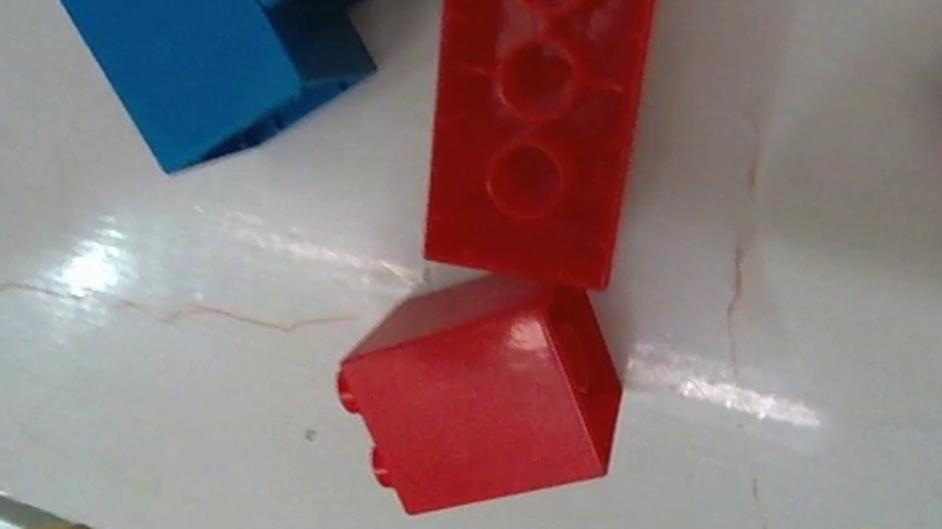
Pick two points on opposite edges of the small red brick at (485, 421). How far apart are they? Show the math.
Real size ≈ 4.1 cm
Endpoints: (456, 284), (502, 496)
Size in pixels = √((502 − 456)² + (496 − 284)²) = 217 px
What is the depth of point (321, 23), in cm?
13.5
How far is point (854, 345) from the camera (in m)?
0.142
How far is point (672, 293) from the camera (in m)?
0.148
